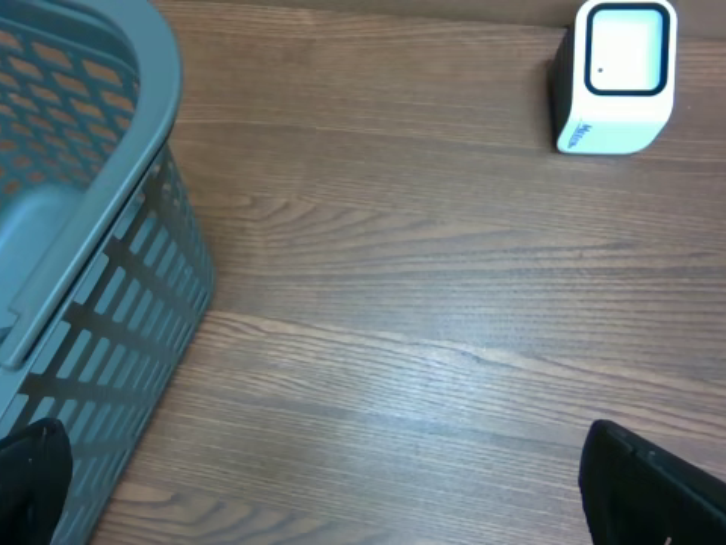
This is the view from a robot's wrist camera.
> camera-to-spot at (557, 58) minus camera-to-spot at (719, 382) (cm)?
In this image, the spot at (557, 58) is behind the spot at (719, 382) by roughly 6.9 cm.
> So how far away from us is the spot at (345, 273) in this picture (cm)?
Seen from the camera, the spot at (345, 273) lies at a depth of 47.6 cm.
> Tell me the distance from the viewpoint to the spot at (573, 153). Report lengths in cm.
From the lens, the spot at (573, 153) is about 52.4 cm away.
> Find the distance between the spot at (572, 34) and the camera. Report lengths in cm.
Relative to the camera, the spot at (572, 34) sits at a depth of 48.0 cm.
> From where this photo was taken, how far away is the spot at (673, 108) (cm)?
In this image, the depth of the spot at (673, 108) is roughly 54.5 cm.
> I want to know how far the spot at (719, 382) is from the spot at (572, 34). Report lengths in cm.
The Euclidean distance from the spot at (719, 382) to the spot at (572, 34) measures 34.0 cm.
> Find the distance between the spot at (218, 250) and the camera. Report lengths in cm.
The z-distance from the camera to the spot at (218, 250) is 48.0 cm.
